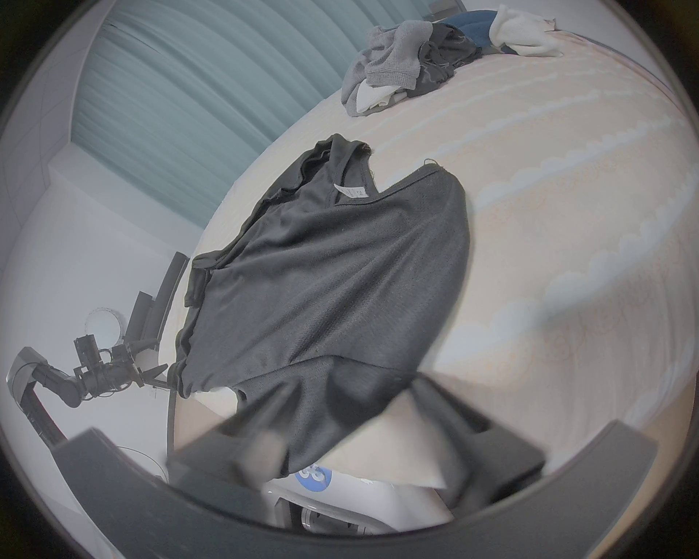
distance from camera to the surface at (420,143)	0.163m.
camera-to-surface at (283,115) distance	1.158m.
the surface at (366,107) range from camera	0.265m.
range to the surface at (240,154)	1.406m.
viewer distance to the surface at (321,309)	0.131m.
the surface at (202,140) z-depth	1.201m.
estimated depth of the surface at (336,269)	0.150m.
